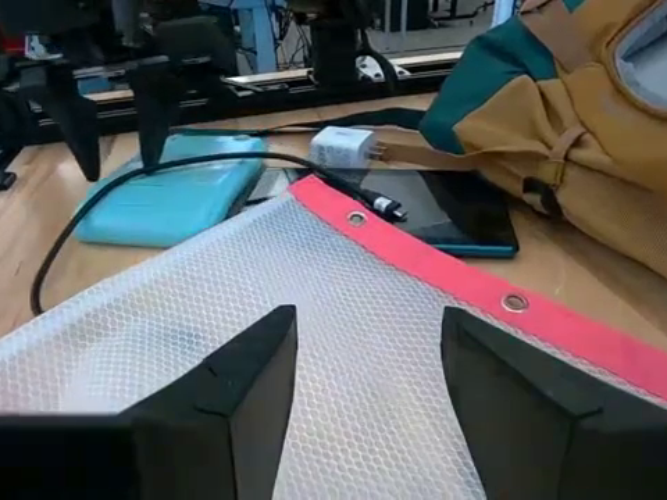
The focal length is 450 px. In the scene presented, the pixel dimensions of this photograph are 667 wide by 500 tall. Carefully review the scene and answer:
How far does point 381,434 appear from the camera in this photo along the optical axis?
0.608 ft

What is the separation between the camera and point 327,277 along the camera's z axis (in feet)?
0.840

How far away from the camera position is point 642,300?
244 millimetres

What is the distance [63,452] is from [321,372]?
0.181 metres

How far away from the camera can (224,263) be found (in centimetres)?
25.7

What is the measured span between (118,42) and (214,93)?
17.6 cm

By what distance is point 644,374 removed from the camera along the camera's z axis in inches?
7.52

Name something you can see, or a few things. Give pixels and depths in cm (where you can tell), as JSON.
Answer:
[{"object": "backpack", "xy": [638, 125], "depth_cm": 24.3}, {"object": "black tablet", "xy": [443, 209], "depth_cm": 31.8}, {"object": "pouch", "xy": [302, 334]}, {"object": "white charger", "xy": [342, 143], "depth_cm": 37.0}]

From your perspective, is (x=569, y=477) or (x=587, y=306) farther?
(x=587, y=306)

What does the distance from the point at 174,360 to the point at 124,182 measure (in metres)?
0.192

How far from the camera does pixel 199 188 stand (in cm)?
33.9

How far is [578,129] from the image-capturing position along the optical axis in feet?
0.896

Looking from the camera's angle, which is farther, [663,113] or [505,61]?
[505,61]

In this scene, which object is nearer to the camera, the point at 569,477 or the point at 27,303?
the point at 569,477

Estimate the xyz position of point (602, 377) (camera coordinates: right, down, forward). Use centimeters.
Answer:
(11.3, 5.3, 18.9)

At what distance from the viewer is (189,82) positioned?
358mm

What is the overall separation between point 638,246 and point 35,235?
1.281 feet

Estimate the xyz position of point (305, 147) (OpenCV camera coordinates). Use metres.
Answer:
(-0.027, -0.098, 0.432)
